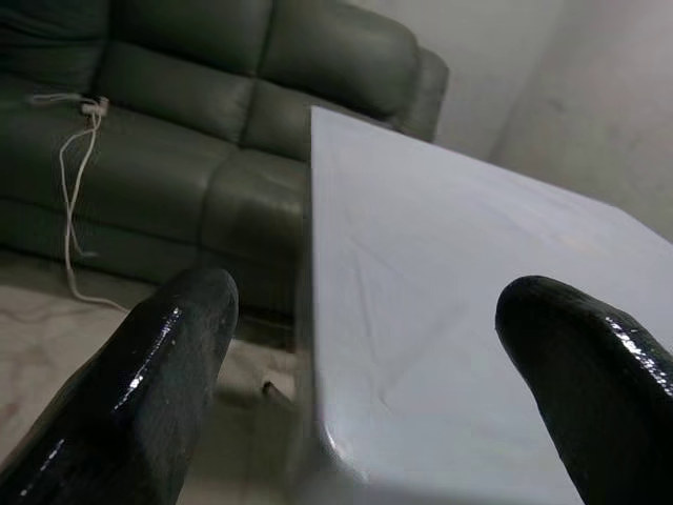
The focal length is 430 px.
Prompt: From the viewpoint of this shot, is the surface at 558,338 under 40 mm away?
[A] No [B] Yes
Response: A

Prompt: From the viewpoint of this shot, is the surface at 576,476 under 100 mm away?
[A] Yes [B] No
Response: A

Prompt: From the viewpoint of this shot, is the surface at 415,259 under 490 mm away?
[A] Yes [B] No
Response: A

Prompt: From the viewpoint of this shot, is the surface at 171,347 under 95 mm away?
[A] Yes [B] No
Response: A

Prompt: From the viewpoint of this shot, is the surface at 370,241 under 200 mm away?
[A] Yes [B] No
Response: B

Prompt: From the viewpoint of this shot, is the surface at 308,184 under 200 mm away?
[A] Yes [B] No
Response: B

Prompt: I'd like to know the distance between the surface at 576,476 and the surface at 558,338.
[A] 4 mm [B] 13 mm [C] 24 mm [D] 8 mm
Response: C

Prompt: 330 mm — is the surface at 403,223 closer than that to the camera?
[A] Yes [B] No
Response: B

